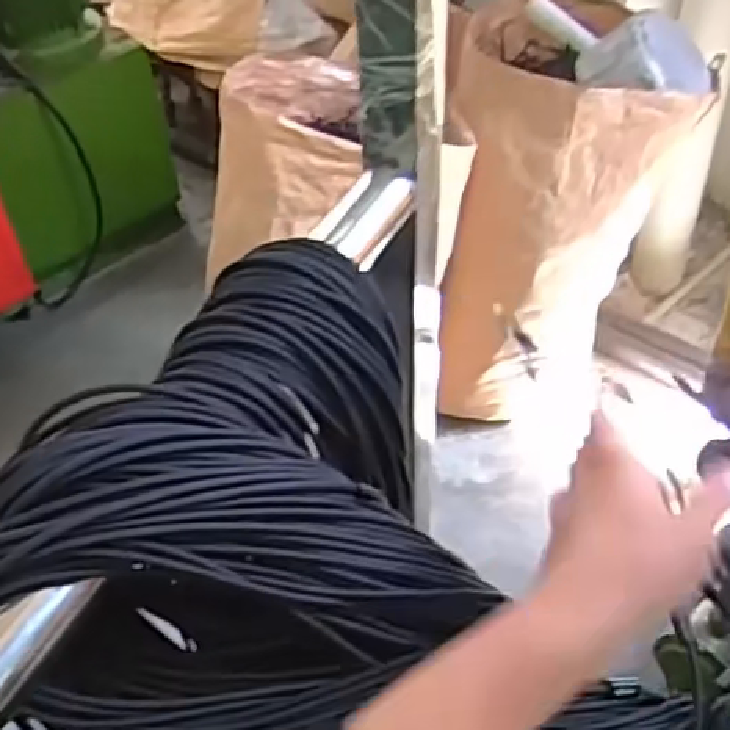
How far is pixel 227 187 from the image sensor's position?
4.392ft

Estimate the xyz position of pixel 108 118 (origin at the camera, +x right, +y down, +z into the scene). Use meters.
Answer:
(-0.586, -0.541, 2.188)

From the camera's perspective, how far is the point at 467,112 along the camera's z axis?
4.902ft

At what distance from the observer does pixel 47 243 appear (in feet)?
7.077

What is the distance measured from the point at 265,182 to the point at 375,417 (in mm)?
813

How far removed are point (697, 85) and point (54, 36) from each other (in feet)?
4.370

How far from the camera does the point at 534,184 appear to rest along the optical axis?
1451mm

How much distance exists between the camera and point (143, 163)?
228.7 cm

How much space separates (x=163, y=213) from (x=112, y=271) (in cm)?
20.3

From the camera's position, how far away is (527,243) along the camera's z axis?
150.6 cm

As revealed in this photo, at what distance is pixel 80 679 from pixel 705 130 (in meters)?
1.836

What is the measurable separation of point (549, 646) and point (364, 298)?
25.5 centimetres

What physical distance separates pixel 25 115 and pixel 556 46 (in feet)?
3.683

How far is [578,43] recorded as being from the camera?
1.525 metres

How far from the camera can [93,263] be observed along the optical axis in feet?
7.473

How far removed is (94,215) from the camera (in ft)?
7.362

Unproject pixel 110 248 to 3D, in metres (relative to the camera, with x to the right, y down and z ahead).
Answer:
(-0.627, -0.268, 2.295)

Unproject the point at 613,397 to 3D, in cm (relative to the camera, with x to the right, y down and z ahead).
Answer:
(50.1, 7.5, 181.6)
